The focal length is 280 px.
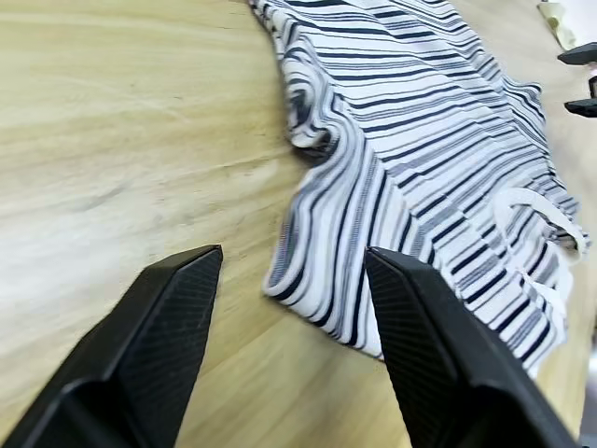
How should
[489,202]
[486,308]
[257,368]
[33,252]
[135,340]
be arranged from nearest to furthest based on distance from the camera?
1. [135,340]
2. [33,252]
3. [257,368]
4. [486,308]
5. [489,202]

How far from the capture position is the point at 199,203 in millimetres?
109

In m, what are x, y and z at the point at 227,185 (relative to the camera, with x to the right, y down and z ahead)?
(-0.031, -0.023, 0.116)

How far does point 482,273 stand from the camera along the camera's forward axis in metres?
0.172

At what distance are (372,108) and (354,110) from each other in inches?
0.67

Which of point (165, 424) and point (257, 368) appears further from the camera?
point (257, 368)

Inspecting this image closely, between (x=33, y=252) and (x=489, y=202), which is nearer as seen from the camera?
(x=33, y=252)

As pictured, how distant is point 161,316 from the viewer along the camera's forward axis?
0.062m

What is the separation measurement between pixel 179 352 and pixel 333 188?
0.091 m

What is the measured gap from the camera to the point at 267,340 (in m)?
0.105

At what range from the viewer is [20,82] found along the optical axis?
91 millimetres

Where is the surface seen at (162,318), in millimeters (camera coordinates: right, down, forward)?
(-31, 17, 63)

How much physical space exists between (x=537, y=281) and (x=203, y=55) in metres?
0.247

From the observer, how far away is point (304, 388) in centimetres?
10.6

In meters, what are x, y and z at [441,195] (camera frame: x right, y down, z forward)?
(0.089, -0.028, 0.180)

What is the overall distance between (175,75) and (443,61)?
0.240 meters

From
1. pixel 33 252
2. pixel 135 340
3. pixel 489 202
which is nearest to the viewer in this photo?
pixel 135 340

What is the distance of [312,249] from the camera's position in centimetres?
11.8

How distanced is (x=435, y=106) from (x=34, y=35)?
23.0 centimetres

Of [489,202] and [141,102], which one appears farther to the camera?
[489,202]

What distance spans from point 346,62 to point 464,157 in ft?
0.368

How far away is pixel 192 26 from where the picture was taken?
0.433ft

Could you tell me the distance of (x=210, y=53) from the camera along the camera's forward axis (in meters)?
0.132
